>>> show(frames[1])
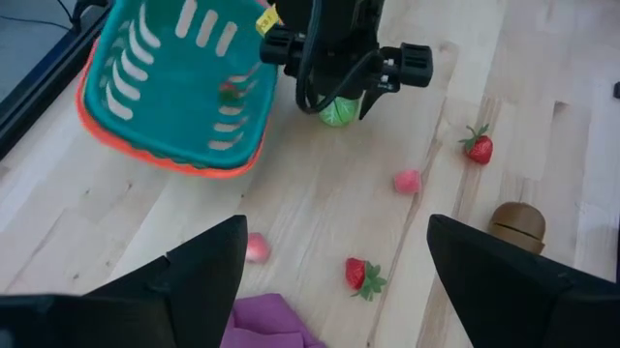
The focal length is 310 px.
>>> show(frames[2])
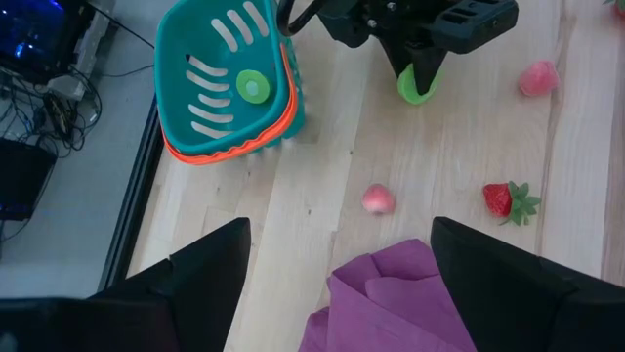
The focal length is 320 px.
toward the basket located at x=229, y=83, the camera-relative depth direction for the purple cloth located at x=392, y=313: farther
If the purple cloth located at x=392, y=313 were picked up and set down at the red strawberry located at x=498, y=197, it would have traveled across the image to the right.
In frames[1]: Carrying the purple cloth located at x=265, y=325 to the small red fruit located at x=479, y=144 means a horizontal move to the right in the frame.
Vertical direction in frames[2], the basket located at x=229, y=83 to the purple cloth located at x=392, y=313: down.
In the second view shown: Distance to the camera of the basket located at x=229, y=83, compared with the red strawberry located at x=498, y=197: farther.
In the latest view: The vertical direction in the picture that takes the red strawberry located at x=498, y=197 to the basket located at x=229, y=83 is up.
